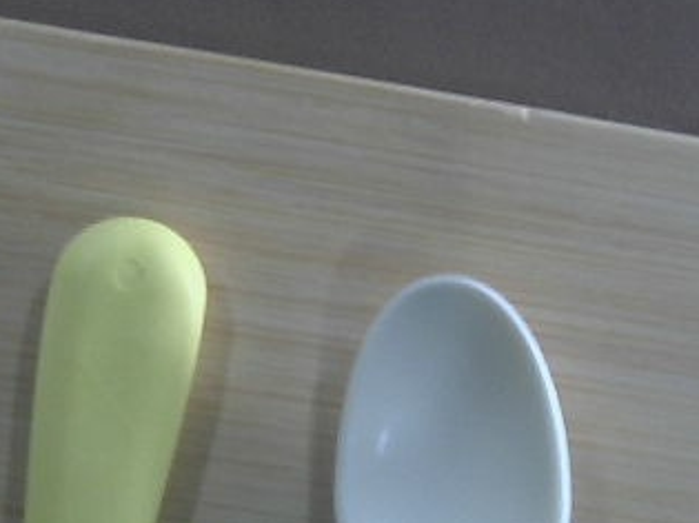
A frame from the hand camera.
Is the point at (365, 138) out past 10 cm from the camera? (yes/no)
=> Yes
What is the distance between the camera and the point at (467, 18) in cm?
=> ~18 cm
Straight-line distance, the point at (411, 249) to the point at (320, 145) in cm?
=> ~2 cm
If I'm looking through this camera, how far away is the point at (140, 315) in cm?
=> ~15 cm
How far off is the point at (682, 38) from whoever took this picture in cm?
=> ~18 cm
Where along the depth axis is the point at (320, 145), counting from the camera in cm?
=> ~16 cm
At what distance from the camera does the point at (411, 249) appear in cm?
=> ~16 cm
